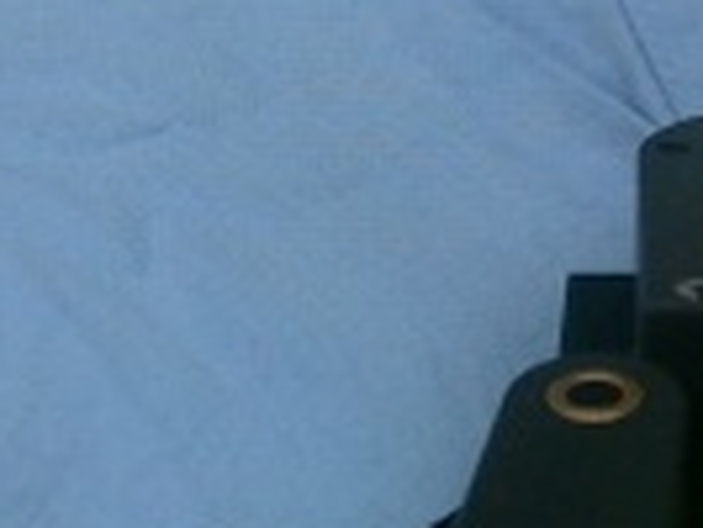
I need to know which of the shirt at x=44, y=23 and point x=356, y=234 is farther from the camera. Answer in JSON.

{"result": "shirt at x=44, y=23"}

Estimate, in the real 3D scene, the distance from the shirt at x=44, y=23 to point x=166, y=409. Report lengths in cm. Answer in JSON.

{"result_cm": 5.3}

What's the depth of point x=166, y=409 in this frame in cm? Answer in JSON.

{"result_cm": 10.2}

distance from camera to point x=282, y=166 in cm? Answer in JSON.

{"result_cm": 11.5}

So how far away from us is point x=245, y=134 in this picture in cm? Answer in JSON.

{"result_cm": 11.8}

